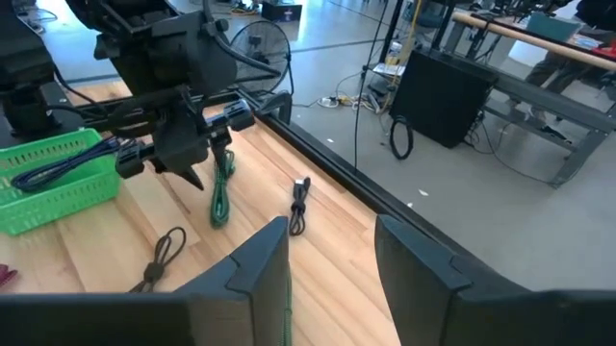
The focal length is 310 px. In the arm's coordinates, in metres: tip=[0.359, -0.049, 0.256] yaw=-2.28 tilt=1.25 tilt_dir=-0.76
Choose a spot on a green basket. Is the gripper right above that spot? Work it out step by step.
Green basket: pixel (89, 185)
Spot straight below the gripper: below the image
Offset right in the image ~ -0.259 m
Offset up in the image ~ 0.228 m
Image right, in the arm's axes = (cos(yaw), sin(yaw)) = (cos(-2.28), sin(-2.28)) = (-0.651, -0.759)
Image up, in the arm's axes = (-sin(yaw), cos(yaw)) = (0.759, -0.651)
Move = offset right * image right + offset up * image up = -0.259 * (-0.651, -0.759) + 0.228 * (0.759, -0.651) = (0.342, 0.048) m
Target = tip + move = (0.359, -0.049) + (0.342, 0.048) = (0.701, -0.001) m
Length of the move = sqrt(0.342**2 + 0.048**2) = 0.345 m
Lined up (within 0.02 m)? 0.345 >= 0.02, so no
